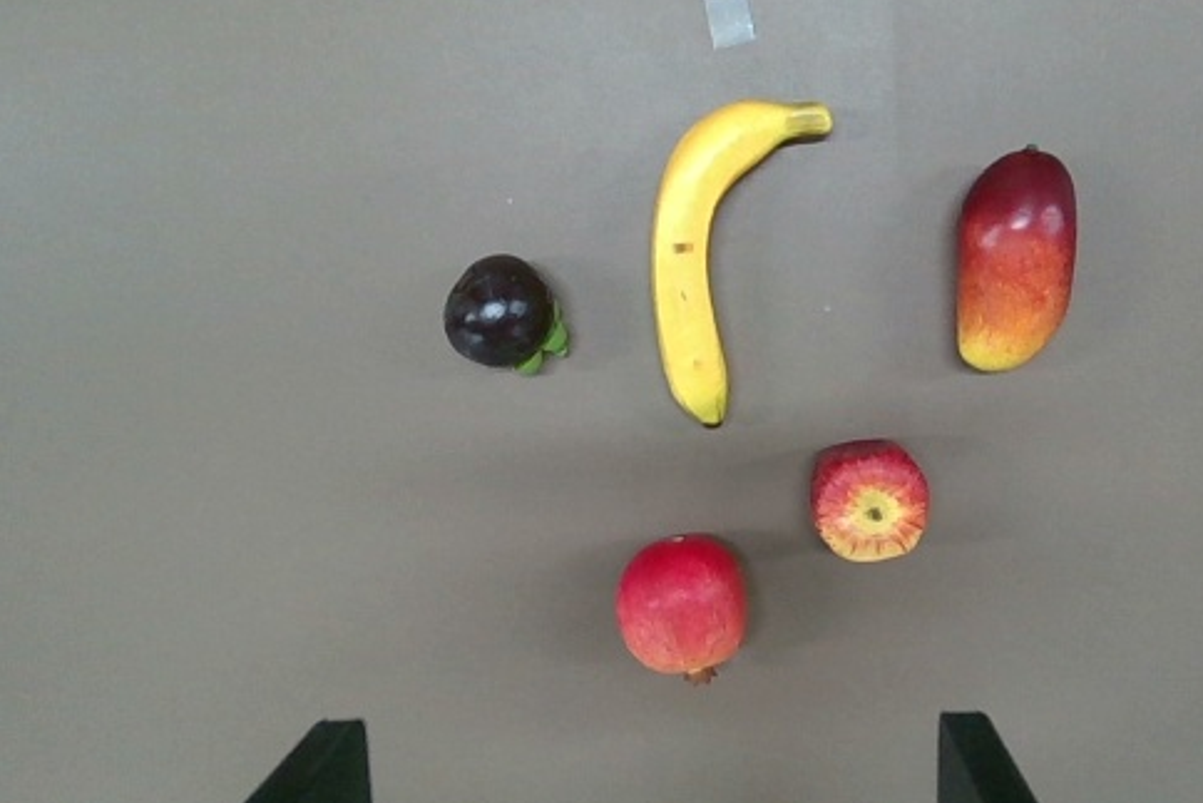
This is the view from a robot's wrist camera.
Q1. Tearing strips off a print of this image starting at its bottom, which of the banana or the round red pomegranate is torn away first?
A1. The round red pomegranate.

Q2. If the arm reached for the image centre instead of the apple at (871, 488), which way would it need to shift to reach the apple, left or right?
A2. Right.

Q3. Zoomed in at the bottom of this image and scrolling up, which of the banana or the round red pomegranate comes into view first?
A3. The round red pomegranate.

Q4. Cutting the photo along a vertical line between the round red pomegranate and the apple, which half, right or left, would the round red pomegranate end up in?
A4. Left.

